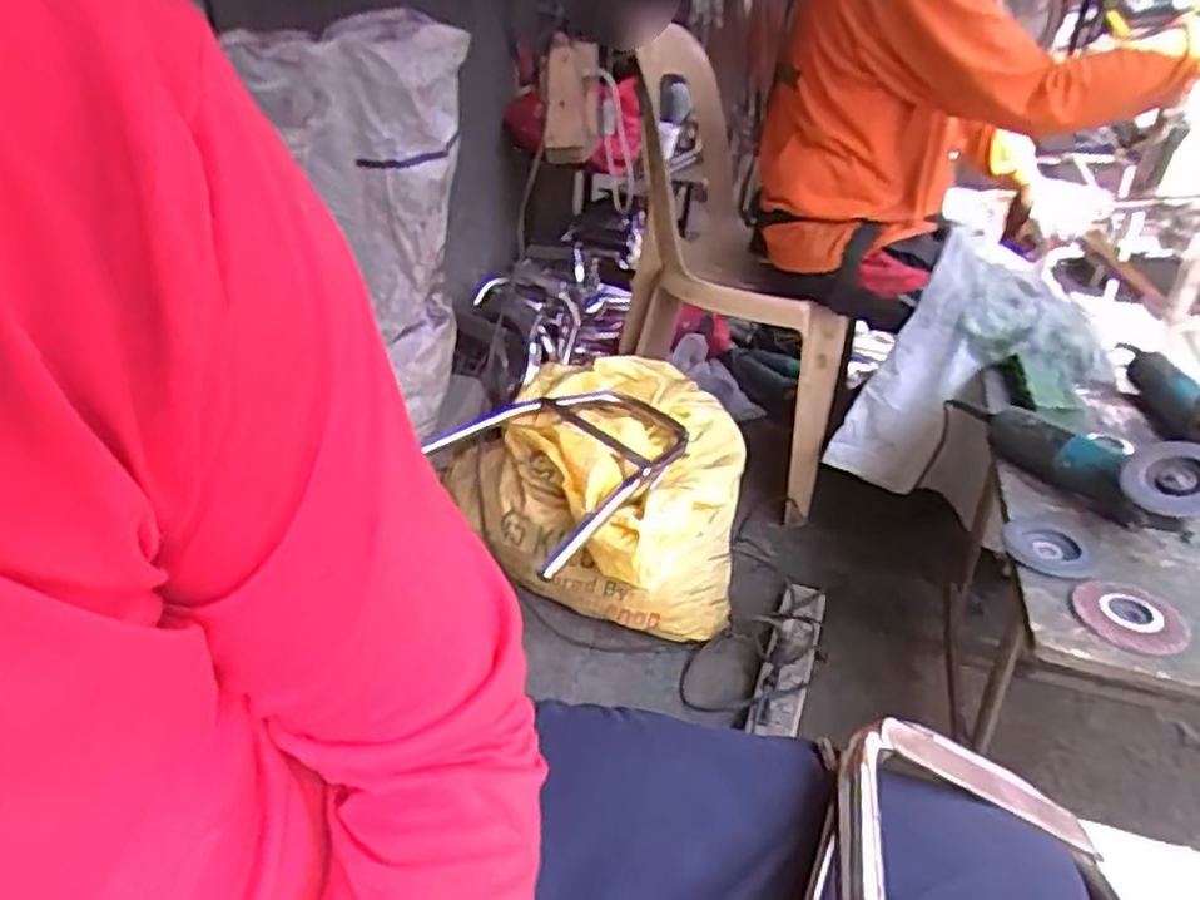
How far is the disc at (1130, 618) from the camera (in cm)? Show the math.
Opposite edges: (1069, 599), (1190, 639)
True size ≈ 11.7 cm
Apparent size = √((1190 - 1069)² + (639 - 599)²) = 127 px
Focal length ≈ 820 px
Distance from the camera = focal length · true size / apparent size = 820 · 11.7 / 127 = 75.5 cm
